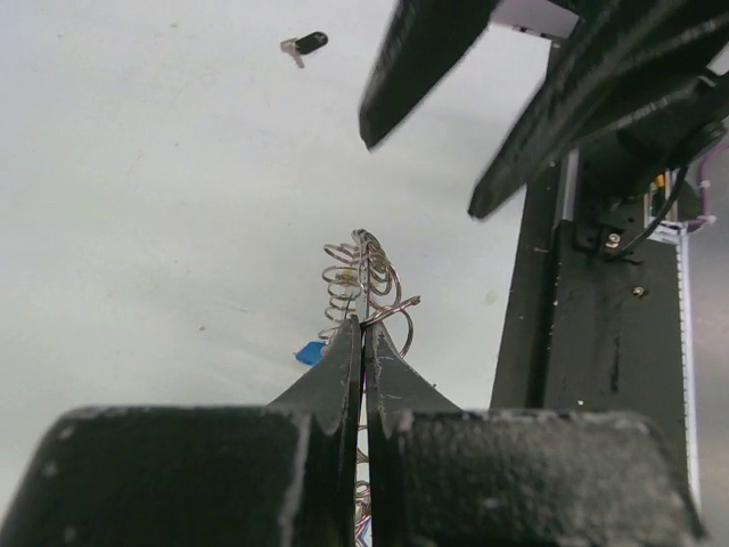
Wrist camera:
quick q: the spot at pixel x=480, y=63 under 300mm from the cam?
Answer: no
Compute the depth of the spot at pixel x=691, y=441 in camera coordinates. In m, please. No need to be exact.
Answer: 0.36m
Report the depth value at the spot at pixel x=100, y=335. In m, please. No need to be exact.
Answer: 0.37m
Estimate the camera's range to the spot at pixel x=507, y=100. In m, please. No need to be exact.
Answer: 0.54m
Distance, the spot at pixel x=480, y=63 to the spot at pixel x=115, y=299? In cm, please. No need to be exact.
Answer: 50cm
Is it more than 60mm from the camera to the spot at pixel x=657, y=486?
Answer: no
